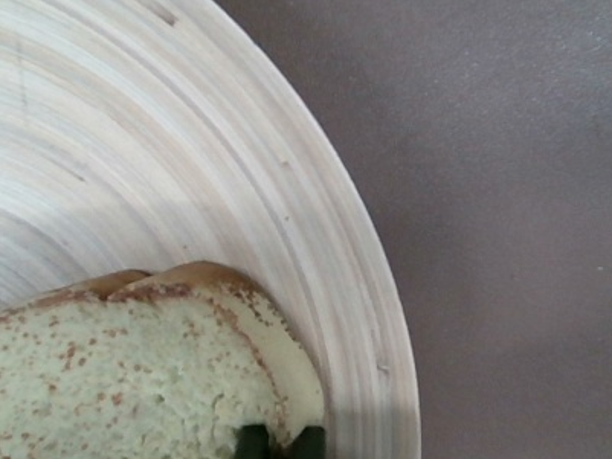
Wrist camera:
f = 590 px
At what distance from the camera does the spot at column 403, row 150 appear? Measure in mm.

about 180mm

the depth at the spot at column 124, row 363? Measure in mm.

about 147mm

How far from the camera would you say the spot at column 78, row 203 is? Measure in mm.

about 167mm

